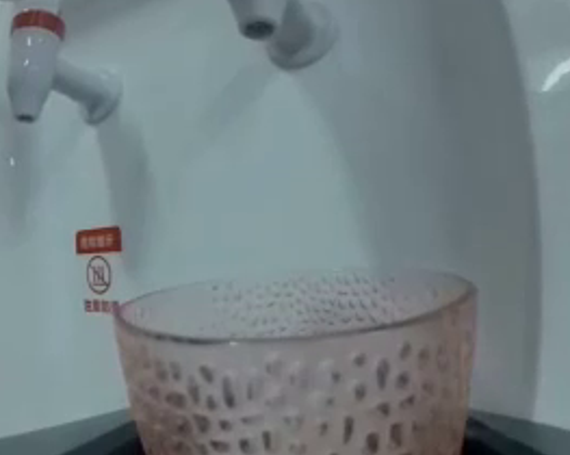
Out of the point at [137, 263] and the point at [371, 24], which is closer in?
The point at [371, 24].
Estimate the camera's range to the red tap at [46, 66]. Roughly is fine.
~12 cm.
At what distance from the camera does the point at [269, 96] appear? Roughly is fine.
~13 cm.
